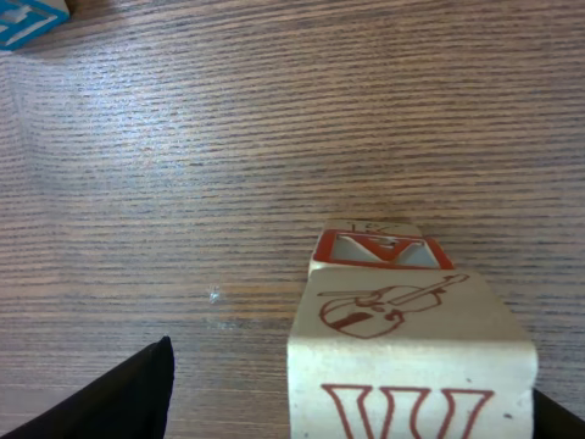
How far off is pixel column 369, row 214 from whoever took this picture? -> Estimated at 13.5 centimeters.
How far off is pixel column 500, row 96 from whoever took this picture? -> Estimated at 11.9 centimeters.
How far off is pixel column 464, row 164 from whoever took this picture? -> Estimated at 12.5 centimeters.
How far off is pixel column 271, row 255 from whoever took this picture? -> Estimated at 14.4 centimeters.
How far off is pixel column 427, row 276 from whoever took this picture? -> Estimated at 6.9 centimeters.
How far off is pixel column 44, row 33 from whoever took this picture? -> Estimated at 14.2 centimeters.
